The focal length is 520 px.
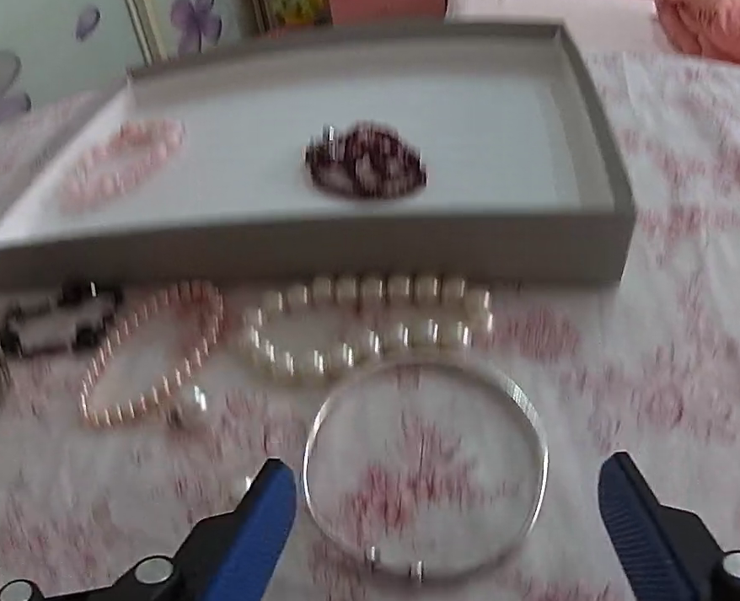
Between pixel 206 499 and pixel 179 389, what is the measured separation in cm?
4.4

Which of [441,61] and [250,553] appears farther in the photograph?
[441,61]

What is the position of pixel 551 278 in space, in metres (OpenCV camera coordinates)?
(0.062, -0.008, 0.170)

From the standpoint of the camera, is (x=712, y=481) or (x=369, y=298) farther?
(x=369, y=298)

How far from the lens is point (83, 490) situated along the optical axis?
5.92 inches

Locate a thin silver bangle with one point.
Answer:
(426, 469)

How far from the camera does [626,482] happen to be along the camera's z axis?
8.9cm

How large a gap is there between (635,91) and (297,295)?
0.792 feet

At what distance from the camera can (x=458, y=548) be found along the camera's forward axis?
0.396 ft

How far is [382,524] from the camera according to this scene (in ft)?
0.424

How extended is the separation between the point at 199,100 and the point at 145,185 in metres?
0.102

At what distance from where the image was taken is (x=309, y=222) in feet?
0.551

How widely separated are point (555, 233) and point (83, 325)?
185 millimetres

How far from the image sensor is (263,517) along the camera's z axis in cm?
9.4

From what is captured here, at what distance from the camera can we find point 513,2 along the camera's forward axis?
1.296 metres

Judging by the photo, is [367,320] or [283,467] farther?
[367,320]

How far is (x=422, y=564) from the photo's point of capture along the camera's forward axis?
120 mm

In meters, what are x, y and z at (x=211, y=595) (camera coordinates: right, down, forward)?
(-0.026, 0.045, 0.069)
